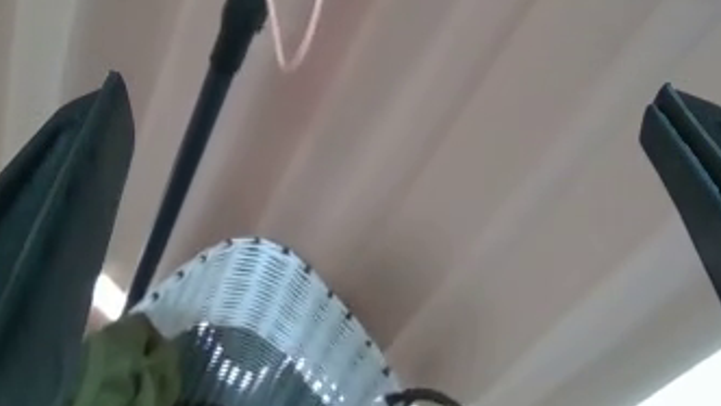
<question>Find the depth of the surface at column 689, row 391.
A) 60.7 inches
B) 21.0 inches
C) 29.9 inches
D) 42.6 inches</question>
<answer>D</answer>
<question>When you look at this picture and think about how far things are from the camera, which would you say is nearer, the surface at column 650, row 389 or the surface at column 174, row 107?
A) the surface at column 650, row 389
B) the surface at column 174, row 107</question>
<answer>B</answer>
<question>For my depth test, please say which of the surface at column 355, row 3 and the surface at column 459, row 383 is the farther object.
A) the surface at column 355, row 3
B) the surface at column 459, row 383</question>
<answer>B</answer>
